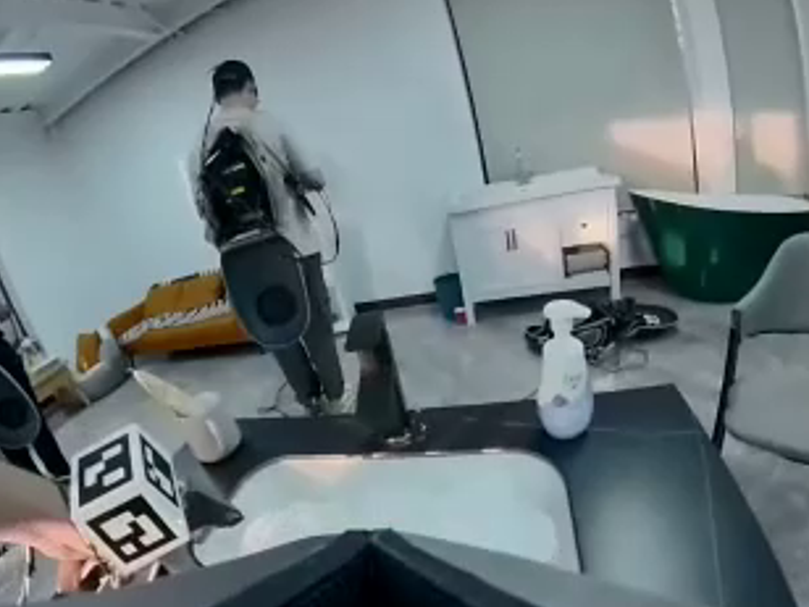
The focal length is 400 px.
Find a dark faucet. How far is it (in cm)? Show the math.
Position in the image: (382, 413)
Endpoints: (355, 317), (397, 447)
Apparent size = √((397 − 355)² + (447 − 317)²) = 137 px
Actual size ≈ 19.5 cm
Distance = focal length × actual size / apparent size = 400 × 19.5 / 137 = 56.9 cm
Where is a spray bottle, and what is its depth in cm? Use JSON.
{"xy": [563, 390], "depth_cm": 42.9}
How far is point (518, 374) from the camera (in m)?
1.948
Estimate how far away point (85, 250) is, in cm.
404.4
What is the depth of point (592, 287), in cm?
240.6
